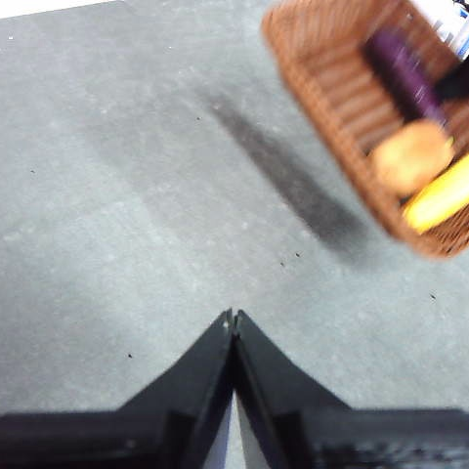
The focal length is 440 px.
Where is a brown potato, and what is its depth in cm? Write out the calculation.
Position in the image: (411, 157)
Opposite edges: (393, 133), (430, 181)
Size in pixels = sqrt((430 - 393)^2 + (181 - 133)^2) = 61 px
Physical size: about 6.1 cm
Depth = focal length * physical size / size in pixels = 440 * 6.1 / 61 = 44.0 cm
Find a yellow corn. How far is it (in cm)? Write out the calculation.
Position in the image: (451, 189)
Opposite edges: (441, 175), (464, 206)
Size in pixels = sqrt((464 - 441)^2 + (206 - 175)^2) = 39 px
Physical size: about 3.7 cm
Depth = focal length * physical size / size in pixels = 440 * 3.7 / 39 = 41.7 cm
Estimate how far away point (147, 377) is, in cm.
39.3
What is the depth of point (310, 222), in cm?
54.0
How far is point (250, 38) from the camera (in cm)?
76.7
